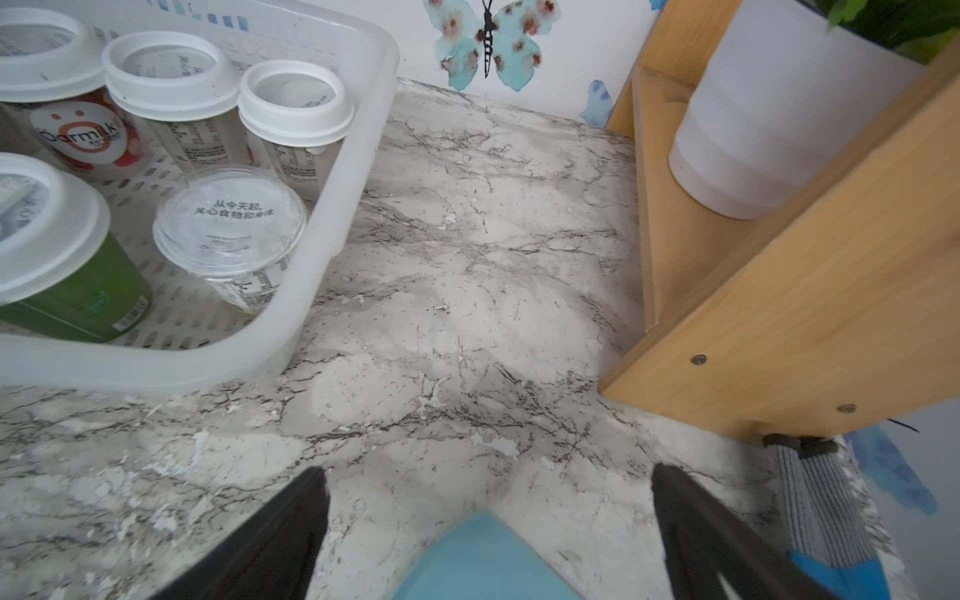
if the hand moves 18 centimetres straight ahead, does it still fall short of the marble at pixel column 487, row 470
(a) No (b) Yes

a

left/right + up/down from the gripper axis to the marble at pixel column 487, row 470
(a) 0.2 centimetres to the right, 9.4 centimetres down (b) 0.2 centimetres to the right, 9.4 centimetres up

a

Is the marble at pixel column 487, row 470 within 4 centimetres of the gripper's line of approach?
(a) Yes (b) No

b

